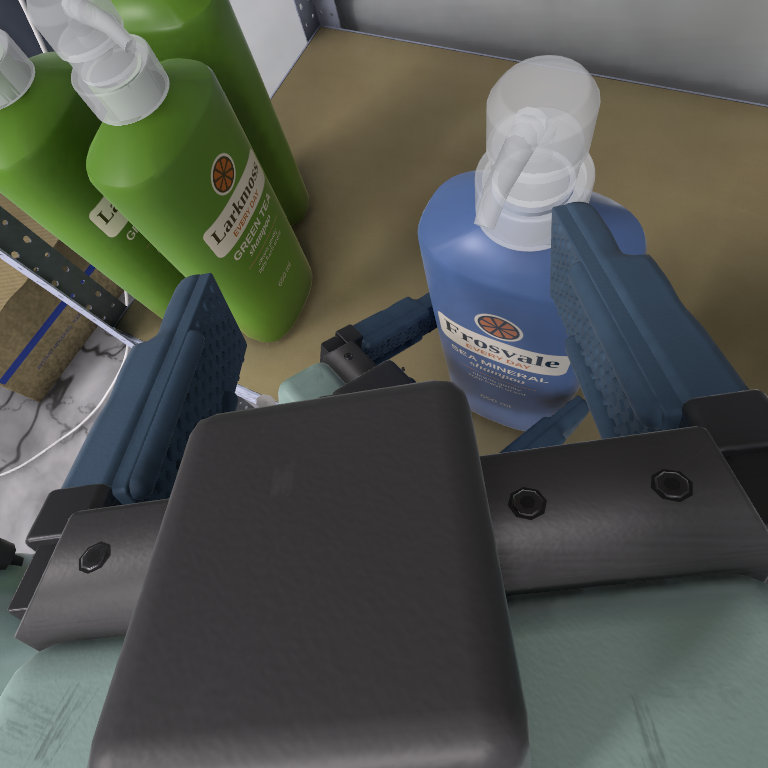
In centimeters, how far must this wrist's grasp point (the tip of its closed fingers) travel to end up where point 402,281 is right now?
29.3

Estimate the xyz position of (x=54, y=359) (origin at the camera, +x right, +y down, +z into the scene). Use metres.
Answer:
(-0.647, -0.048, 1.040)

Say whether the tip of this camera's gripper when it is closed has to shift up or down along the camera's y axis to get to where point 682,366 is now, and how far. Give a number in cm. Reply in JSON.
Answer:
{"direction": "down", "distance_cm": 2.7}

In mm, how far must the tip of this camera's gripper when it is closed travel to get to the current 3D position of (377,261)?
309

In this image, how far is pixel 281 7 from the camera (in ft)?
1.997

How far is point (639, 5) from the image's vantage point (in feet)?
1.440

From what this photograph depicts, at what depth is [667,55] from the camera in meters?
0.464

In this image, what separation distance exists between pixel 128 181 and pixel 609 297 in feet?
0.816

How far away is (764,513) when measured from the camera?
0.235 ft

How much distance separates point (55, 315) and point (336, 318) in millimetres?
813

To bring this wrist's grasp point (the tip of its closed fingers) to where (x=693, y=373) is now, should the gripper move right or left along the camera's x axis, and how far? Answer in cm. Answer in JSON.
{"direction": "right", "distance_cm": 5.2}

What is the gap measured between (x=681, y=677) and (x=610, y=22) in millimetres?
560

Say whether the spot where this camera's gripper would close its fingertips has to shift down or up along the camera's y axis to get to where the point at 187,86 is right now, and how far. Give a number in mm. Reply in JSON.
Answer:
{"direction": "up", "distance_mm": 125}

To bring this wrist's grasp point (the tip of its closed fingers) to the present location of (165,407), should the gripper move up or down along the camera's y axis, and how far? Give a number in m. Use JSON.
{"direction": "down", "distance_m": 0.035}

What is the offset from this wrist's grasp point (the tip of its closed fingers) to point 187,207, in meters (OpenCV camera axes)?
(-0.108, -0.067, 0.135)

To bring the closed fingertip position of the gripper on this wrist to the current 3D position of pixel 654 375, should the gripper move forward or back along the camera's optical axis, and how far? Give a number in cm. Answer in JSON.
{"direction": "back", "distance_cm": 6.3}

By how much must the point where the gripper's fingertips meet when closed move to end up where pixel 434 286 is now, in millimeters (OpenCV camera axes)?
(23, -15, 89)

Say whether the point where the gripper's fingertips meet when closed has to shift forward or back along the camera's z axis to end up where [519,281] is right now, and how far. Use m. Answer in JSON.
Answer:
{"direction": "forward", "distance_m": 0.050}

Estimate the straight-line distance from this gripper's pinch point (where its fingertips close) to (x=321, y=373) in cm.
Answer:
11.5

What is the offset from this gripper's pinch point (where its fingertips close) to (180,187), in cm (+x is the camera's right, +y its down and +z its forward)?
(-10.8, -7.4, 12.5)
